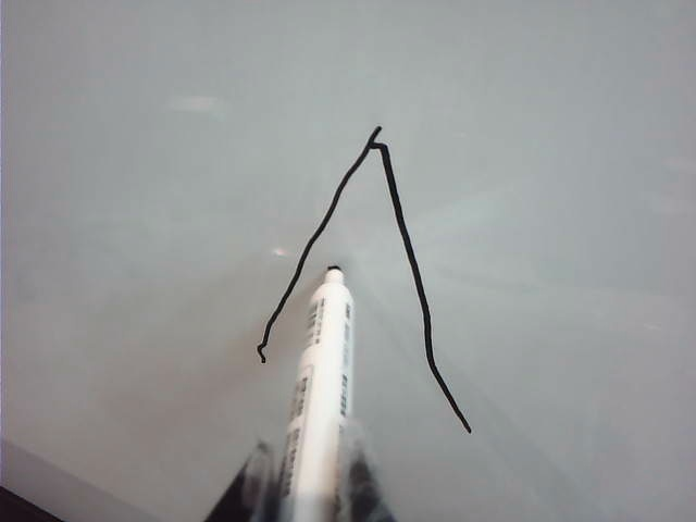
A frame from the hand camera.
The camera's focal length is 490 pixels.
**Camera-to-spot at (225, 327) range? Round it.**
29 centimeters

**Identify the one closer to the camera: the spot at (244, 501) or the spot at (198, 330).**
The spot at (244, 501)

**I want the one farther from the camera, the spot at (252, 487) or the spot at (219, 360).**
The spot at (219, 360)

**Is the spot at (22, 477) farther from the camera than the spot at (227, 373), or is it the other way around?**
The spot at (22, 477)

**The spot at (219, 360) is how far from the spot at (198, 330)? Round it.**
2 centimeters

